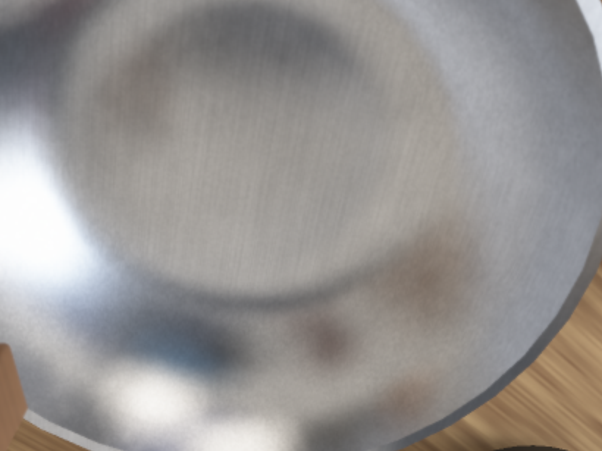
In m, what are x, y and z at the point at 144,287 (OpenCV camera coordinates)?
(-0.037, 0.015, 0.170)

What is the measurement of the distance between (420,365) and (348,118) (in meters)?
0.059

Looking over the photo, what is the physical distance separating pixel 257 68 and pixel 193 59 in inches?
0.52

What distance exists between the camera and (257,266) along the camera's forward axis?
6.75 inches

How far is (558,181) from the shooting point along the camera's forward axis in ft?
0.452

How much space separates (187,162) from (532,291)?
79 mm

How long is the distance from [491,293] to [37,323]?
0.329 ft

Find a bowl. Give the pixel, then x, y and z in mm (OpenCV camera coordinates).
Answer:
[272,190], at (-6, -8, 161)

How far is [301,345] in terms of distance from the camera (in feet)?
0.568

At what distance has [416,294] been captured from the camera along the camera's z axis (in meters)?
0.166

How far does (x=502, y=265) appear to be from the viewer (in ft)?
0.501

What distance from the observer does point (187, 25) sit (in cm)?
14.3

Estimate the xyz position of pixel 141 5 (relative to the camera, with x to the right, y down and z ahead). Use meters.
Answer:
(-0.031, -0.043, 0.141)

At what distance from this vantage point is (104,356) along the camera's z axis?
6.51 inches

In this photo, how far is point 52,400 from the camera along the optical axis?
6.15 inches
